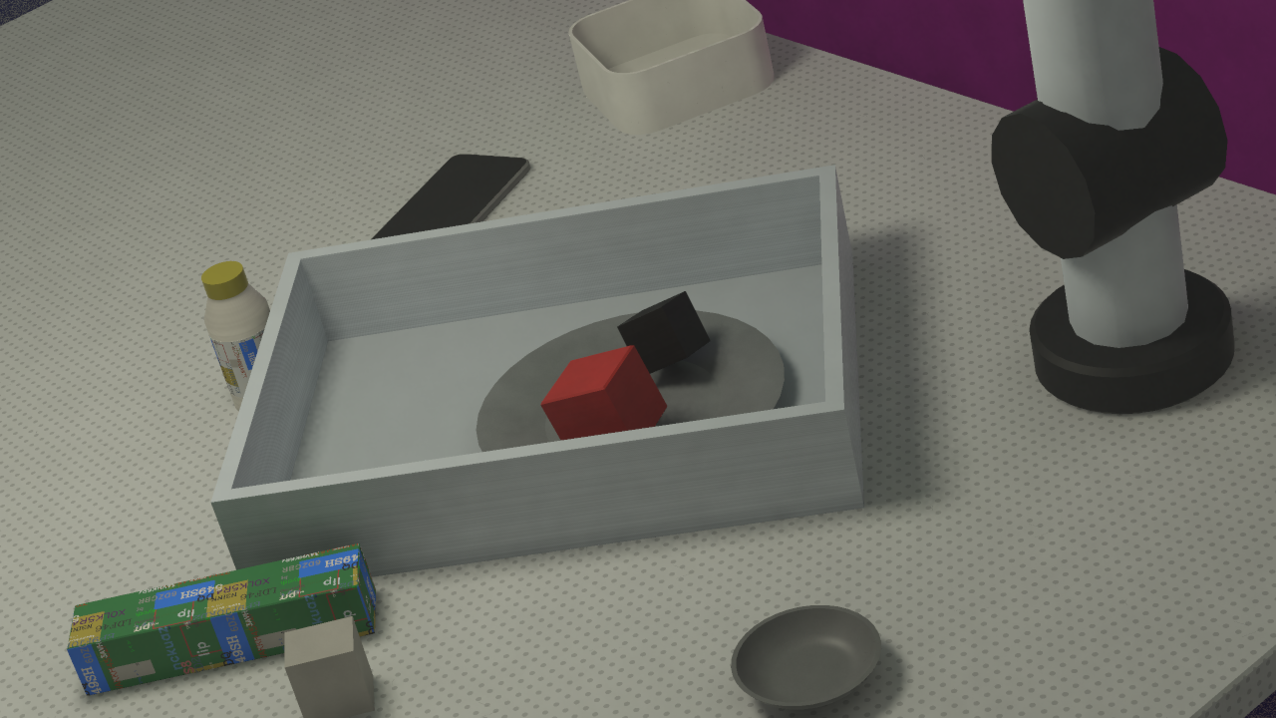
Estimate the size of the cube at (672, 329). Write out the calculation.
Real size ~ 4.7 cm
Opposite edges: (636, 347), (698, 317)
Apparent size = sqrt((698 - 636)**2 + (347 - 317)**2) = 69 px
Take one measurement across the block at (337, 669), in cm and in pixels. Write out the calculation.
Real size ~ 4.6 cm
Opposite edges: (290, 681), (367, 662)
Apparent size = sqrt((367 - 290)**2 + (681 - 662)**2) = 79 px
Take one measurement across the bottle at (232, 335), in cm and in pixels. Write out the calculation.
Real size ~ 3.9 cm
Opposite edges: (212, 342), (265, 325)
Apparent size = sqrt((265 - 212)**2 + (342 - 325)**2) = 56 px
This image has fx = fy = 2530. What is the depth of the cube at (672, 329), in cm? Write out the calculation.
Depth = focal length * real size / apparent size = 2530 * 4.7 / 69 = 172.3 cm
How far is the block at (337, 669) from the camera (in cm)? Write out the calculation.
Depth = focal length * real size / apparent size = 2530 * 4.6 / 79 = 147.3 cm
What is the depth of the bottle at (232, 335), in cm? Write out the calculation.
Depth = focal length * real size / apparent size = 2530 * 3.9 / 56 = 176.2 cm
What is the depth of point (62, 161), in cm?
221.7
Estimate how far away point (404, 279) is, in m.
1.82
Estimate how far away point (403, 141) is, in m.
2.11
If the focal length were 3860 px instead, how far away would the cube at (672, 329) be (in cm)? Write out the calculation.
Depth = focal length * real size / apparent size = 3860 * 4.7 / 69 = 262.9 cm
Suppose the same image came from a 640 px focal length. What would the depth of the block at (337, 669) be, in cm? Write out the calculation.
Depth = focal length * real size / apparent size = 640 * 4.6 / 79 = 37.3 cm
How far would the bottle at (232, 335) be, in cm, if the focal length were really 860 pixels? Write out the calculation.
Depth = focal length * real size / apparent size = 860 * 3.9 / 56 = 59.9 cm
